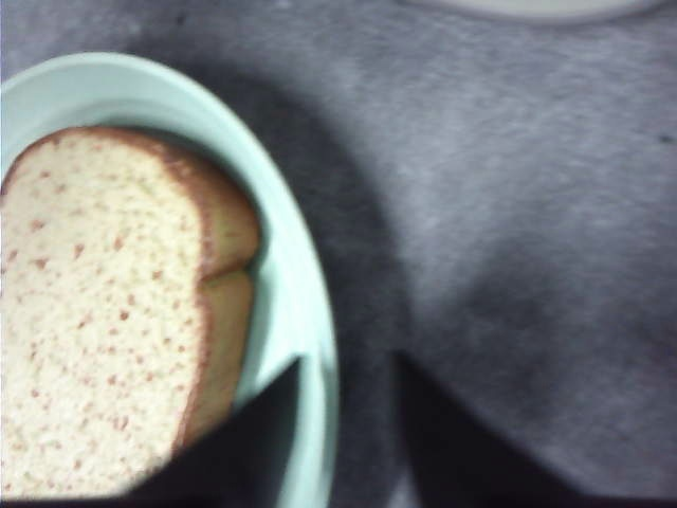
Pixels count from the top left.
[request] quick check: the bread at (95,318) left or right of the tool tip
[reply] Left, no doubt.
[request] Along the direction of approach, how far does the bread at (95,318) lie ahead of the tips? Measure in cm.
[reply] 2.8 cm.
